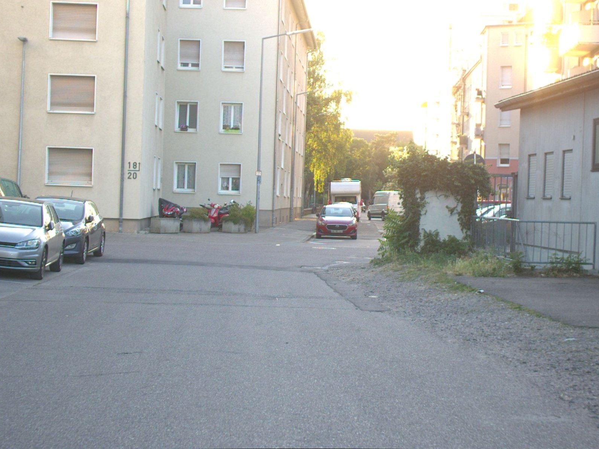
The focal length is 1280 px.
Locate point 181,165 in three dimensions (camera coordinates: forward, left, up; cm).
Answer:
(6564, 605, 299)

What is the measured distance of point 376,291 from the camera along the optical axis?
76.8 feet

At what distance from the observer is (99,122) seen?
48.8 m

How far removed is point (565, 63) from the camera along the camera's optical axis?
72921 millimetres

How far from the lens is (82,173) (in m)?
49.2

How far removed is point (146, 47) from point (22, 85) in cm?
490

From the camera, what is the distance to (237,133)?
65.5 m

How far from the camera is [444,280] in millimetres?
23777

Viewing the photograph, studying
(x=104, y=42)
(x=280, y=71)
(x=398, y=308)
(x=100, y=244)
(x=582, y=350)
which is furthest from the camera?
(x=280, y=71)

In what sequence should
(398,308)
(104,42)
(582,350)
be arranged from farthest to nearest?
(104,42) > (398,308) > (582,350)

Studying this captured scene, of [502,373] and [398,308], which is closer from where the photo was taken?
[502,373]

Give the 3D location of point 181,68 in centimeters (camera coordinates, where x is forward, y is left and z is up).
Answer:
(6558, 604, 792)

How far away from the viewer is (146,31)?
48.8 m

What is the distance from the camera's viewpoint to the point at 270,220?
55077mm

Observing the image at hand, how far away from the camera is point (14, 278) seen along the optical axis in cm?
2333

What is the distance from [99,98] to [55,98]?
1.66 meters

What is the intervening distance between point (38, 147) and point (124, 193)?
3687mm

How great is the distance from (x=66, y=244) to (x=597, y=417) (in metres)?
17.1

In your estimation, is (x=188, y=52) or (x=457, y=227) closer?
(x=457, y=227)

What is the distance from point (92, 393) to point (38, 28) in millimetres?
40214

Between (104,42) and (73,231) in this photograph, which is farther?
(104,42)

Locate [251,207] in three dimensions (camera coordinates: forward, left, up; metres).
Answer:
(54.49, 2.02, 0.71)

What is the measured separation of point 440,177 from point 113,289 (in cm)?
1148
